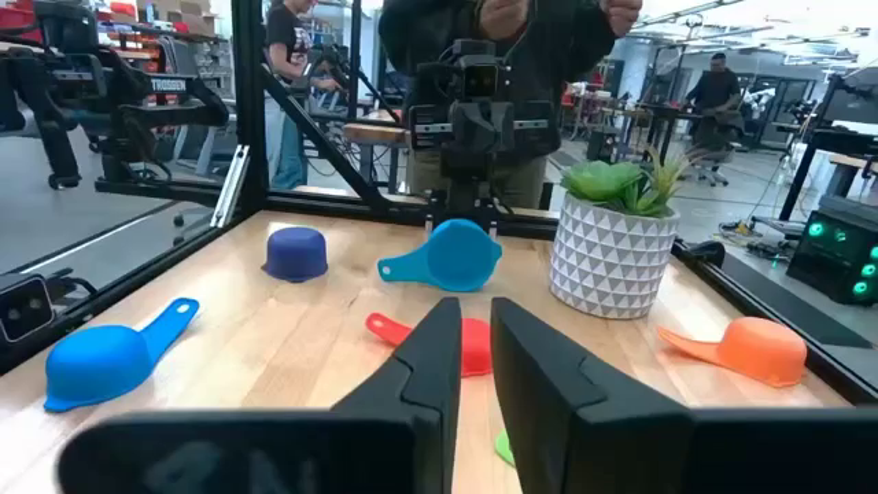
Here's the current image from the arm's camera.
Give the lateral move that would center the gripper on the white patterned pot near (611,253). I need it in centimeters.
right by 17.6 cm

Along the tool's pointing axis, how far past the tip is the white patterned pot? I need it in centimeters.
about 35.9 cm

